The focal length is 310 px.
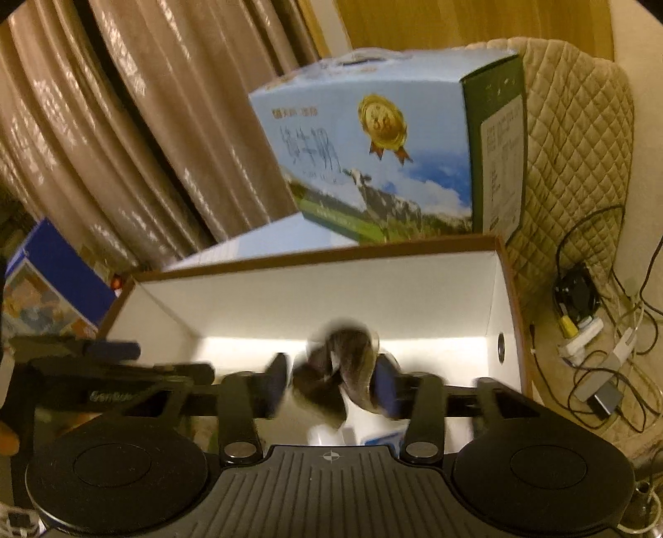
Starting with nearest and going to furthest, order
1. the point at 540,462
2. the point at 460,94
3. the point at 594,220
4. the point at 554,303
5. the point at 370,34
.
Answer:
1. the point at 540,462
2. the point at 460,94
3. the point at 370,34
4. the point at 594,220
5. the point at 554,303

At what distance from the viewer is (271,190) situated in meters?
1.365

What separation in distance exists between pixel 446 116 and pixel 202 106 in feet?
3.956

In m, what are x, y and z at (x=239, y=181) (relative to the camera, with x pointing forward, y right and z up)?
(1.295, -0.413, 0.465)

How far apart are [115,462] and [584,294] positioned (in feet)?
2.389

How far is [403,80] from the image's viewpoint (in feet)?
0.540

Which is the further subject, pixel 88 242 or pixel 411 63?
pixel 88 242

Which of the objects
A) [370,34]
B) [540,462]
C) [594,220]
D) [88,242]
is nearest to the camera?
[540,462]

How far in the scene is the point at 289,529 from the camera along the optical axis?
0.122ft

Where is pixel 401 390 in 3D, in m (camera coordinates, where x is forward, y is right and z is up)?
(0.089, 0.021, -0.032)

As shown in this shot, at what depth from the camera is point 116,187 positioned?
3.819ft

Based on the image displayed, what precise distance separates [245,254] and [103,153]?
1240 mm

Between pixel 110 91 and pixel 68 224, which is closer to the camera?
pixel 110 91

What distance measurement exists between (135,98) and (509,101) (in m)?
1.340

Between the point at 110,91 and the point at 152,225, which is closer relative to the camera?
the point at 110,91

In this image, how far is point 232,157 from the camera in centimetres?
119.4

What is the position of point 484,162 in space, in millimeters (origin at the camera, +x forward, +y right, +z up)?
(184, 106, 86)

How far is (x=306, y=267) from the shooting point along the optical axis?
0.710 feet

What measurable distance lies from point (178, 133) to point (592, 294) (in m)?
1.496

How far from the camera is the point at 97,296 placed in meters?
0.319

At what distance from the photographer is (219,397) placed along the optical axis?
0.078 meters

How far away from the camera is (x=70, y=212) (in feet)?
3.888

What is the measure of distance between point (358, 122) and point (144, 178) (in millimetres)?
1301
